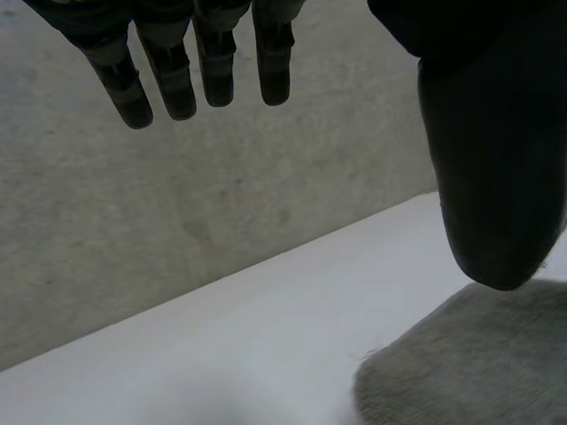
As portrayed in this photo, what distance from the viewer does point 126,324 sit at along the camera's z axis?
0.56 meters

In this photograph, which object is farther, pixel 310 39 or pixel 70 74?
pixel 310 39

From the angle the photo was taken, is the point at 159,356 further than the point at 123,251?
No

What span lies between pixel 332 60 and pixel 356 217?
0.36 m

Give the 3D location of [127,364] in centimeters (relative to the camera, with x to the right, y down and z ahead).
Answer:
(-20.4, 19.4, 44.9)

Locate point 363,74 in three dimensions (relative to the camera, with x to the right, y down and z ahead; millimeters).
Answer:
(189, -335, 823)

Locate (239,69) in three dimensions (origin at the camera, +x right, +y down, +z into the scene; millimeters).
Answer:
(-87, -283, 672)

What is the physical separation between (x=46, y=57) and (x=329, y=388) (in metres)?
0.60

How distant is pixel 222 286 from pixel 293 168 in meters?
0.28

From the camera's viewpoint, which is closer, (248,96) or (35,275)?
(35,275)

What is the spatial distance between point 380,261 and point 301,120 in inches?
13.63

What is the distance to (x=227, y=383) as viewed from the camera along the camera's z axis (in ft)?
1.23

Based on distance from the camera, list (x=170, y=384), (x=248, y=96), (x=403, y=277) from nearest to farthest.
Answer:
(x=170, y=384) → (x=403, y=277) → (x=248, y=96)

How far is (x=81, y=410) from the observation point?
38.1 centimetres

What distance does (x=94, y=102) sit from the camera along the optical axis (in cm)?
55.2

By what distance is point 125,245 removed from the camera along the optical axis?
1.901ft

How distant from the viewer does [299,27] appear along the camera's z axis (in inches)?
28.87

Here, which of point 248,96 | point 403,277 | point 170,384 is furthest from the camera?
point 248,96

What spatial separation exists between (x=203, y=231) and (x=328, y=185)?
0.30 metres

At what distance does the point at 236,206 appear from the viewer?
2.215ft

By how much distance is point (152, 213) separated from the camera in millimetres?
600

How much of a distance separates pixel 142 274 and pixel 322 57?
0.58m

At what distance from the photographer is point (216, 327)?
490 mm
